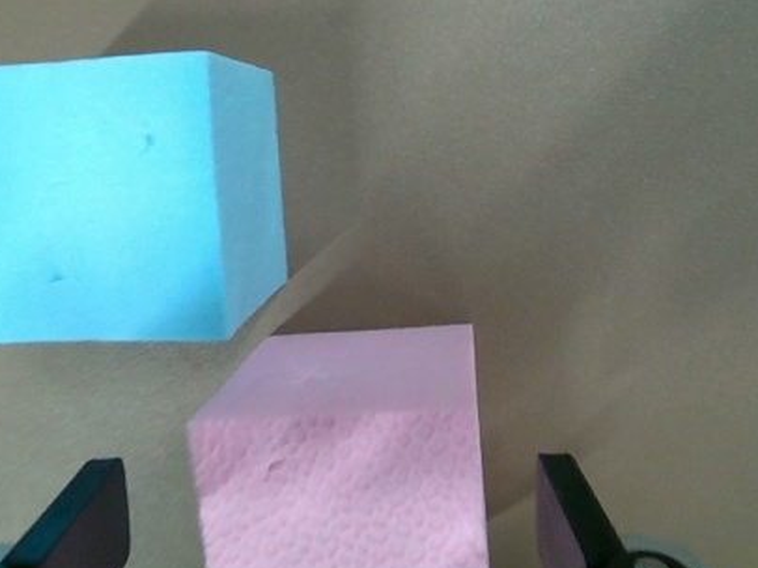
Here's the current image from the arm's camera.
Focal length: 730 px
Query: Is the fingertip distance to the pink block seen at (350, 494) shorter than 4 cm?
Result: yes
